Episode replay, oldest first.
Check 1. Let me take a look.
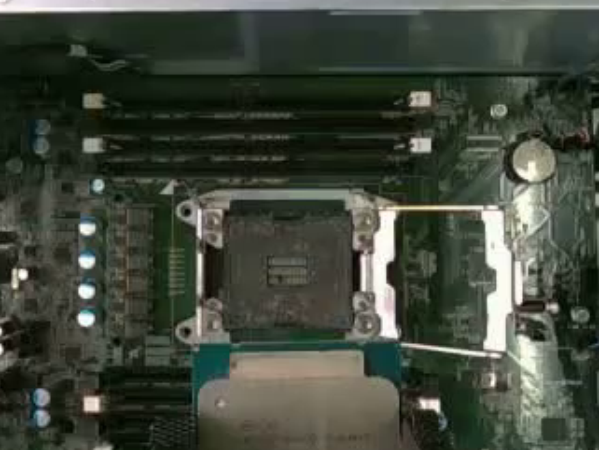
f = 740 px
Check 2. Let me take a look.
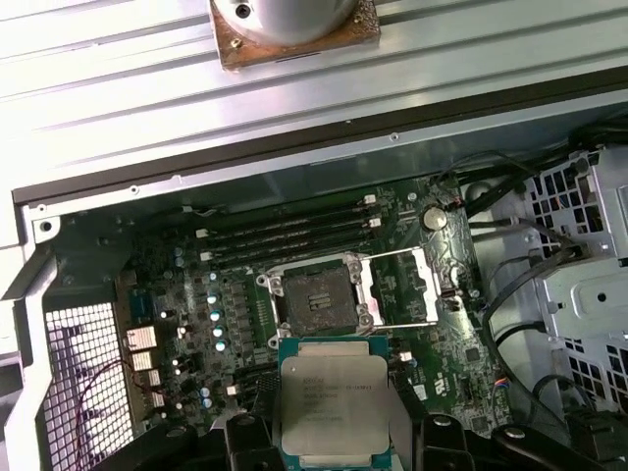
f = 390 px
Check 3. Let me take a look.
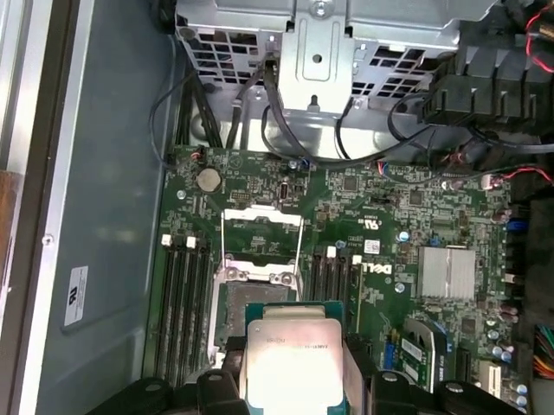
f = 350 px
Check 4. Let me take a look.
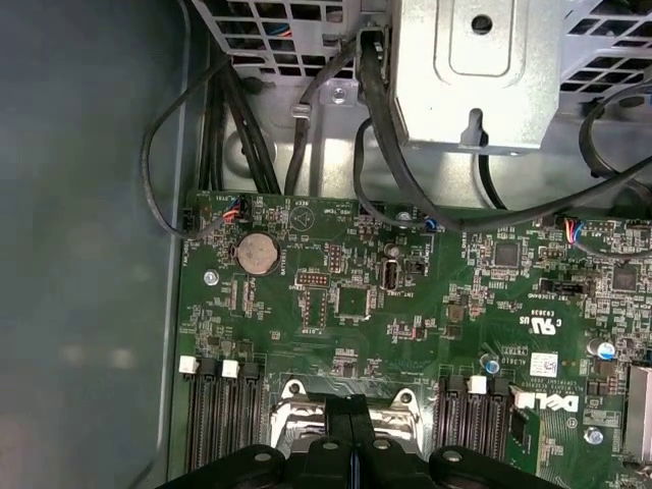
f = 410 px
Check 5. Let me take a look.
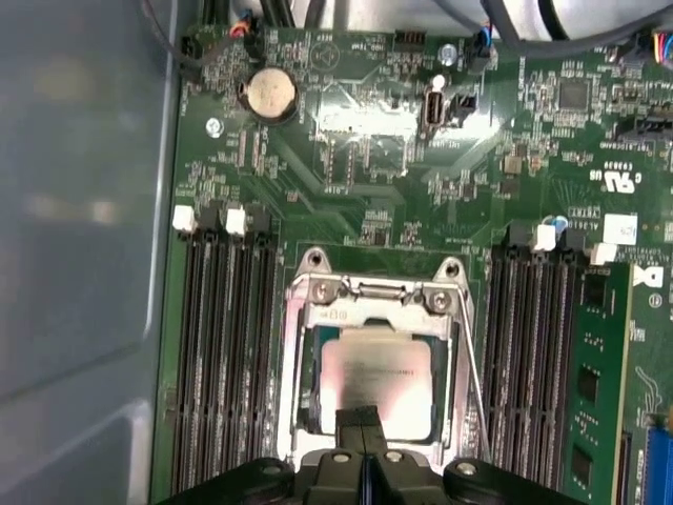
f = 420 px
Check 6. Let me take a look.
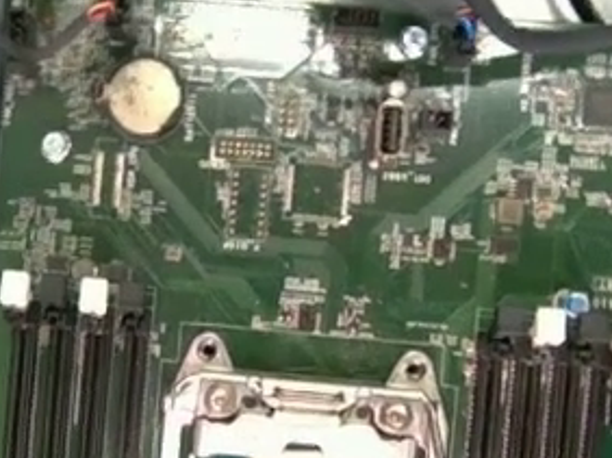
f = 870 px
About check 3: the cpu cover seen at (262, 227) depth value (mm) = 297
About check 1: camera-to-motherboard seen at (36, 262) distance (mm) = 342
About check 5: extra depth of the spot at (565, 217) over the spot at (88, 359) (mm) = 36
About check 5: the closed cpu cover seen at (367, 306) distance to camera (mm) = 164
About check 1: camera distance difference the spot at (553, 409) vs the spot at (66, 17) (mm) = 153
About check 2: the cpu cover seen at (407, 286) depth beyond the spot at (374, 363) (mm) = 188
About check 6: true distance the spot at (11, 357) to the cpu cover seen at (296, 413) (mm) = 77
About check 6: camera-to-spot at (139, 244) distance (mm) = 232
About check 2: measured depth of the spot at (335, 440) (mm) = 151
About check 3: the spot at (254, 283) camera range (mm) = 290
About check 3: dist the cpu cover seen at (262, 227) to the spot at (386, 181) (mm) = 116
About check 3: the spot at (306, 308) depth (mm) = 161
